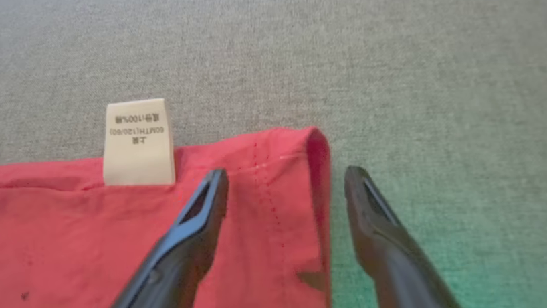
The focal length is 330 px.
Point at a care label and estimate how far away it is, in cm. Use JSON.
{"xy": [138, 137], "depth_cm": 12.6}
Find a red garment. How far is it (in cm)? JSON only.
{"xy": [1, 250], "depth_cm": 13.3}
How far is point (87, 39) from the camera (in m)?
0.190
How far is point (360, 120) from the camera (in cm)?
12.5
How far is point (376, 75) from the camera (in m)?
0.132
